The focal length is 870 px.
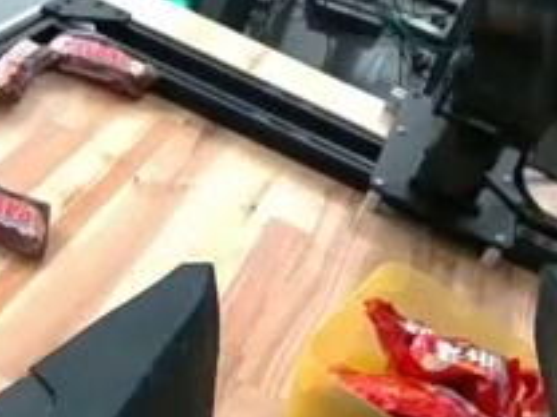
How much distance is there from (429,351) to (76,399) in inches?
17.14

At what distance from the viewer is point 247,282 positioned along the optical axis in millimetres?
589

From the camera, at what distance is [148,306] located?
9.1 cm

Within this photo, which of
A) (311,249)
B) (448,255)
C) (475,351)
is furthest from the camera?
(448,255)

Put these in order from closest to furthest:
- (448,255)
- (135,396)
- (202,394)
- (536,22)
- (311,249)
1. (135,396)
2. (202,394)
3. (536,22)
4. (311,249)
5. (448,255)

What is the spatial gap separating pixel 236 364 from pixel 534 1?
1.078 ft

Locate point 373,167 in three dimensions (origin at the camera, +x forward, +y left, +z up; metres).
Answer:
(0.738, -0.082, 0.036)

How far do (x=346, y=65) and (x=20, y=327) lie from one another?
8.015 ft

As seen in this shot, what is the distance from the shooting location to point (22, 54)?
2.235 ft

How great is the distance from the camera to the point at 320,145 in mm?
741

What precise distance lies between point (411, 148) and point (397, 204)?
0.069 metres

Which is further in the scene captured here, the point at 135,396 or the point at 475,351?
the point at 475,351

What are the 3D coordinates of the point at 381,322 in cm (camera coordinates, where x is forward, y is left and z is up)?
(51.7, -6.1, -6.7)

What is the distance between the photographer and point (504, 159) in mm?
771

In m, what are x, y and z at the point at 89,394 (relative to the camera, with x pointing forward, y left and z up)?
(0.072, 0.015, -0.015)

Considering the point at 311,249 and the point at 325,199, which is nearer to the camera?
the point at 311,249

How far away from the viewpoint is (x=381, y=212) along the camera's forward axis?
2.354 ft

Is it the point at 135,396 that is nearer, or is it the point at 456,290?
the point at 135,396

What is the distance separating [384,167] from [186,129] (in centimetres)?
16.8

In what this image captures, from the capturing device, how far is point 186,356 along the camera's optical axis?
0.085 metres

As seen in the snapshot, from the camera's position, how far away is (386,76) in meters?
2.858

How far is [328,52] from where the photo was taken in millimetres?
2852

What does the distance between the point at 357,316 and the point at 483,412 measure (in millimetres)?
94
